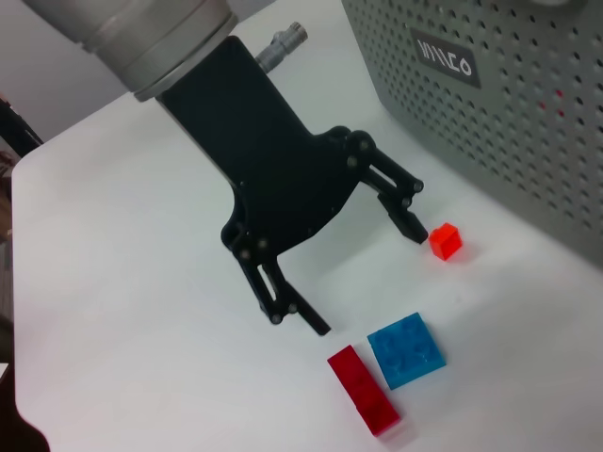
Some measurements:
the small red block near [378, 413] physical width: 1.4cm
the small red block near [378, 413] depth estimate: 28.4cm
grip width for the blue block near [405, 348]: 3.1cm
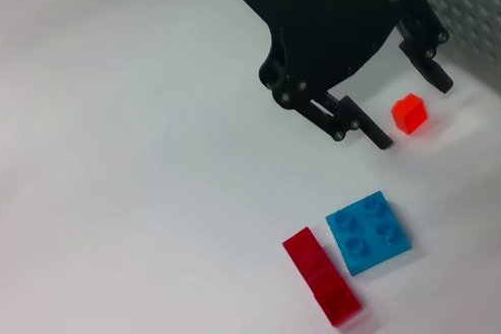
the blue block near [368, 233] depth estimate: 29.7cm
